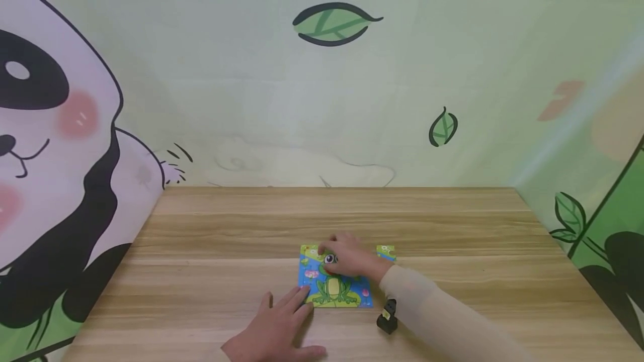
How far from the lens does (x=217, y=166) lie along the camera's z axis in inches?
26.49

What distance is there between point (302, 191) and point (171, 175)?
14.00 inches

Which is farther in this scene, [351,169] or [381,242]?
[351,169]

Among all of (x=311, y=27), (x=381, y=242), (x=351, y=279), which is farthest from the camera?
(x=381, y=242)

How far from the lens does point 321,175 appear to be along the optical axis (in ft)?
2.34

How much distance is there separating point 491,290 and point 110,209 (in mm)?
785

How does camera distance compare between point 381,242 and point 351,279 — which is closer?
point 351,279

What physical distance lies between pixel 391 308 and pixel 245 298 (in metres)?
0.28

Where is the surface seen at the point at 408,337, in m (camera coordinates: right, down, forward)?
(0.147, 0.312, 0.467)

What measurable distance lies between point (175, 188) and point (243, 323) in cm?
45.5

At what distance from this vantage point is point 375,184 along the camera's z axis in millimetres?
740

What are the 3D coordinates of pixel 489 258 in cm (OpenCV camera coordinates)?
(37.2, 19.6, 59.6)

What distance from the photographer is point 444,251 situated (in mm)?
609

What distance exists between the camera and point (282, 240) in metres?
0.61

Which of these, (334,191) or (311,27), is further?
(334,191)

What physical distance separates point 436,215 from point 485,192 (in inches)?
7.32

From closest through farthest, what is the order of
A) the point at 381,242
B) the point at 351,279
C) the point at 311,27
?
1. the point at 311,27
2. the point at 351,279
3. the point at 381,242

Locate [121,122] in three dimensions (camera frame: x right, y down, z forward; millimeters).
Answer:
(-434, -138, 553)

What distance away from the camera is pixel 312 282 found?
536mm

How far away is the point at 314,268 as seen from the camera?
0.56m

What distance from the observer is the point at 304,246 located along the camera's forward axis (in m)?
0.60

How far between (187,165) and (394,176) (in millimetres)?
547

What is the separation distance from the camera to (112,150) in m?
0.53
